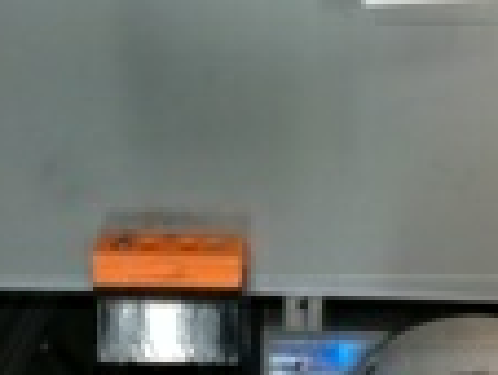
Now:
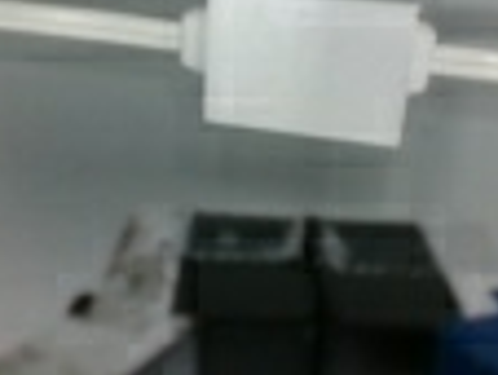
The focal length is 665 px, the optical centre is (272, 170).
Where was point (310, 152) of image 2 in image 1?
[421, 30]
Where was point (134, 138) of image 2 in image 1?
[284, 27]
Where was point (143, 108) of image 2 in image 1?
[291, 1]
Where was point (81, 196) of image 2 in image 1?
[244, 76]
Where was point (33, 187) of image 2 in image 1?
[208, 70]
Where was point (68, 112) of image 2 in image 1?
[236, 8]
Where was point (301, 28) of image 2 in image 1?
out of view
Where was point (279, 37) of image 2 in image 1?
out of view
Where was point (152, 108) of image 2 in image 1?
[298, 1]
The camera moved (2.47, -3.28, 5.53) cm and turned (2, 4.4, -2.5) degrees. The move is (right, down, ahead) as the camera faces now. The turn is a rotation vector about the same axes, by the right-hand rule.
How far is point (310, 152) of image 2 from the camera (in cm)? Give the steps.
Match in image 1: (421, 30)
Lens distortion: small
Without the rotation = (421, 30) rotated by (-2, -4.4, 2.5) degrees = (373, 61)
Shift in y = 61 - 152 = -91 px
Pixels from centre = 61 - 170 = -109 px
Depth = (focal length × move down - pixels from centre × move ahead) / shift = (665 × (-3.28) - (-109) × 5.53) / (-91) = (-2181.2 - (-602.77)) / (-91) = -1578.43 / (-91) = 17.3 cm
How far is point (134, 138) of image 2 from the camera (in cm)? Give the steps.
Match in image 1: (284, 27)
Lens distortion: small
Without the rotation = (284, 27) rotated by (-2, -4.4, 2.5) degrees = (239, 51)
Shift in x = 239 - 134 = 105 px
Pixels from centre = 239 - 272 = -33 px
Depth = (focal length × move right - pixels from centre × move ahead) / shift = (665 × 2.47 - (-33) × 5.53) / 105 = (1642.55 - (-182.49)) / 105 = 1825.04 / 105 = 17.4 cm
